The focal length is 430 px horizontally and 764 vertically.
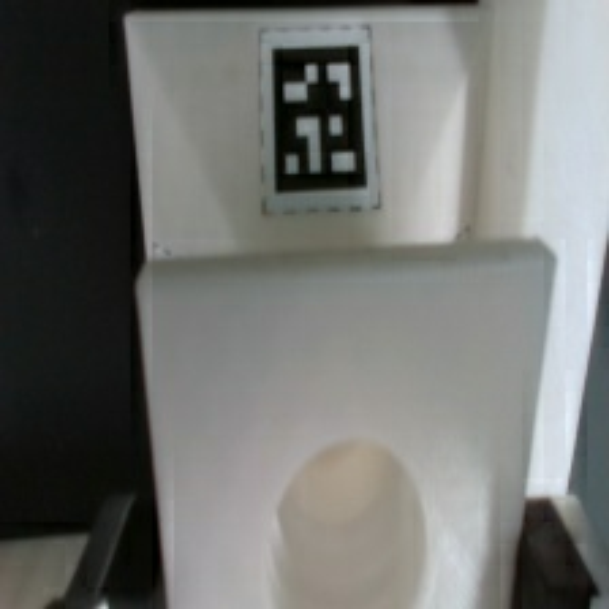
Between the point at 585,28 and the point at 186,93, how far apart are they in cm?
7.8

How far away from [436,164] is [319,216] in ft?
0.11

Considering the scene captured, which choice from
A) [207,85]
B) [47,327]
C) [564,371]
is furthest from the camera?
[47,327]

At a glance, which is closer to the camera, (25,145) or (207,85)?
(207,85)

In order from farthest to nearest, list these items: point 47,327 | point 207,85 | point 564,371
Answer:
point 47,327
point 564,371
point 207,85

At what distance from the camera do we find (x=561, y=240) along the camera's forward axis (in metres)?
0.09

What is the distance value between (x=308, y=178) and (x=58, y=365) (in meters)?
0.09

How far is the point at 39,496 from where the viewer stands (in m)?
0.13

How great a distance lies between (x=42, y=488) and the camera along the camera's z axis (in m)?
0.13

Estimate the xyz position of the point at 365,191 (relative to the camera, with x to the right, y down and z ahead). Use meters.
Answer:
(0.011, -0.012, 0.083)

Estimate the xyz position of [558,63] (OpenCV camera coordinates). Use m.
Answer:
(0.050, -0.026, 0.086)

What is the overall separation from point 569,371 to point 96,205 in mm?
121

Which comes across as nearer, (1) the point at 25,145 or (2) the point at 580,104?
(2) the point at 580,104

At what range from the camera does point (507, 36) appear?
9.6 centimetres

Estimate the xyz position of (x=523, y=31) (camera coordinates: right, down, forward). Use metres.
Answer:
(0.045, -0.032, 0.090)

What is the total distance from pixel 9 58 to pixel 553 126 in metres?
0.12

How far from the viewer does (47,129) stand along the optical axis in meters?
0.11

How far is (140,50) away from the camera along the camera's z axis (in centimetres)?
8.5

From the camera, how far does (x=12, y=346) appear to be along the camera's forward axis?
0.398ft

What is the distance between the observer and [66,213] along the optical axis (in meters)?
0.11

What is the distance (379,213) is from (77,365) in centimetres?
9.2

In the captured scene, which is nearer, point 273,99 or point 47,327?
point 273,99

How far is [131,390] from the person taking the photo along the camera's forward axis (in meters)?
0.13
